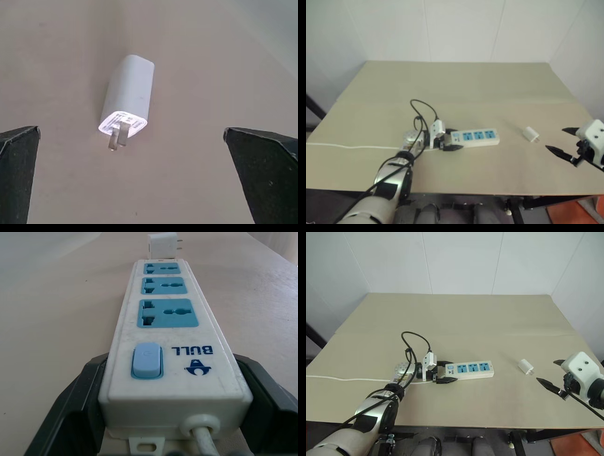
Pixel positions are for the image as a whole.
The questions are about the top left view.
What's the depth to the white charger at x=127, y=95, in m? 0.194 m.
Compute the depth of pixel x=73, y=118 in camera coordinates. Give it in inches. 8.2 in.
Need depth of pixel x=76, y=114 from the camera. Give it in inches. 8.3 in.
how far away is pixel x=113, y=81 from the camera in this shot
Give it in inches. 8.6 in.
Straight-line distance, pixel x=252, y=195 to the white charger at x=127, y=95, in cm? 11.7 cm.
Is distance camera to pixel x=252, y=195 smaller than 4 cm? No.
